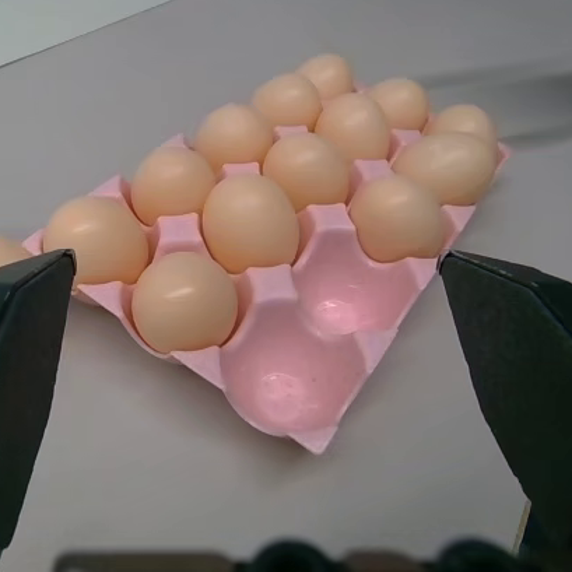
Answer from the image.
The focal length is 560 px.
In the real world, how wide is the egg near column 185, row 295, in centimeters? About 3.6 centimeters.
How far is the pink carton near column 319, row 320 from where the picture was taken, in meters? About 0.225 meters.
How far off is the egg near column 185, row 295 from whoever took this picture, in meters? About 0.184 meters.
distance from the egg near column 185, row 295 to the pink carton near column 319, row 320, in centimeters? About 6.9 centimeters.
